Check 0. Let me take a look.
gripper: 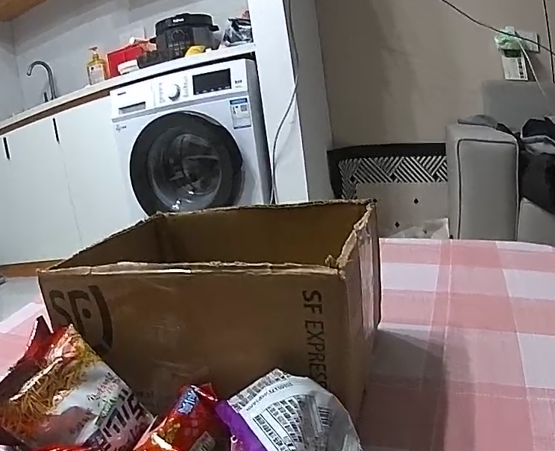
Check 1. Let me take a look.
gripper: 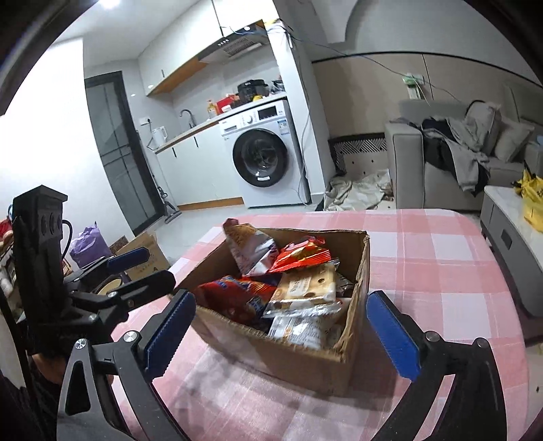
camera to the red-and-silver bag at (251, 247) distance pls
0.31 m
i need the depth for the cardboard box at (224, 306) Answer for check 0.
0.26 m
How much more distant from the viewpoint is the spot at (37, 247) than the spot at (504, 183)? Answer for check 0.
1.44 m
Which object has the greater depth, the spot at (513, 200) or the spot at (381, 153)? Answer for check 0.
the spot at (381, 153)
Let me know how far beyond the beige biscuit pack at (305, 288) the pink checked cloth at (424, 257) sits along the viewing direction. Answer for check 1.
0.11 m
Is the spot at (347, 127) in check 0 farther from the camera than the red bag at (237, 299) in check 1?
yes
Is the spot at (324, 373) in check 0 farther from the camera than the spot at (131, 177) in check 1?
no
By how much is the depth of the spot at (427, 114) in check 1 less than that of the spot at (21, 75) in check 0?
1.79 m
